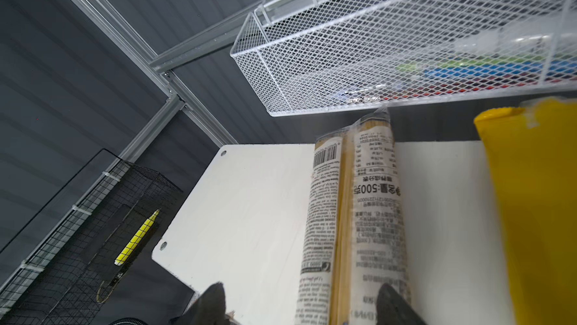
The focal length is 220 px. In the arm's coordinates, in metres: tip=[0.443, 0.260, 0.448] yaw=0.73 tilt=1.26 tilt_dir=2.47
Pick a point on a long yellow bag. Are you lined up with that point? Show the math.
Long yellow bag: pixel (553, 142)
Spot straight below the gripper: (344, 324)
Offset right in the image ~ 0.140 m
Offset up in the image ~ 0.072 m
Image right, in the arm's axes = (cos(yaw), sin(yaw)) = (cos(0.73), sin(0.73)) = (0.745, 0.667)
Image up, in the arm's axes = (-sin(yaw), cos(yaw)) = (-0.667, 0.745)
Move = offset right * image right + offset up * image up = 0.140 * (0.745, 0.667) + 0.072 * (-0.667, 0.745) = (0.056, 0.147) m
Goal = tip + move = (0.443, 0.260) + (0.056, 0.147) = (0.499, 0.407) m
Distance to move = sqrt(0.056**2 + 0.147**2) = 0.157 m
Lined up (within 0.02 m)? 0.157 >= 0.02, so no
